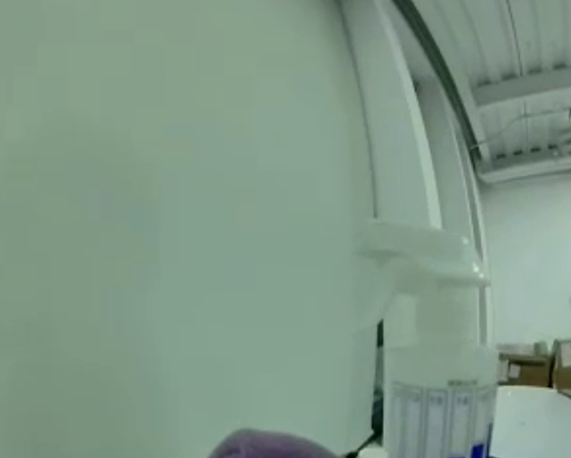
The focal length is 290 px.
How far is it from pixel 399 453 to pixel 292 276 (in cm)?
54.3

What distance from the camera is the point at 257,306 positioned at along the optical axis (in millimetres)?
557

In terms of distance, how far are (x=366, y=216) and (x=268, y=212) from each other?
1.694ft

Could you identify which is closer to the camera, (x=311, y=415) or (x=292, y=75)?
(x=311, y=415)

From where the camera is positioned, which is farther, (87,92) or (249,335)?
(249,335)

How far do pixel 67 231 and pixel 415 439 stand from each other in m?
0.421

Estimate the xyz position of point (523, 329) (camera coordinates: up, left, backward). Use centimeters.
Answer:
(-94.5, -277.8, -283.6)

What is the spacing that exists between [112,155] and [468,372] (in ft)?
1.568

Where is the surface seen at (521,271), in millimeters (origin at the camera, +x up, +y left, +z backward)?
(-305, -2756, -3043)

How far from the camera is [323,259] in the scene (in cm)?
78.0

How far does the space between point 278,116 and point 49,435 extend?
78.0cm

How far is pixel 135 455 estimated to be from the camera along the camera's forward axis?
0.982 ft

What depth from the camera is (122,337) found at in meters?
0.344

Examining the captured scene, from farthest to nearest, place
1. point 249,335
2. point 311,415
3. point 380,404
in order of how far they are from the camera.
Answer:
point 380,404 → point 311,415 → point 249,335

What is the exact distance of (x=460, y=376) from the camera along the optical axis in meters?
0.120

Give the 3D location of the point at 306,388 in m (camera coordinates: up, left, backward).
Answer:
(-0.373, -0.057, -0.630)

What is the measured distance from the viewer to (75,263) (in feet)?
1.070

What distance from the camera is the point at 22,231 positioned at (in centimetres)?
28.6

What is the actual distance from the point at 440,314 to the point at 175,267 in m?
0.394

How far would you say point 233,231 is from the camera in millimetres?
554

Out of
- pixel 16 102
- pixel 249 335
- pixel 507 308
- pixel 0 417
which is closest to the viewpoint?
pixel 0 417

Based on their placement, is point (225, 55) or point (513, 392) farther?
point (513, 392)

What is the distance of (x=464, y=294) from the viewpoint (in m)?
0.144
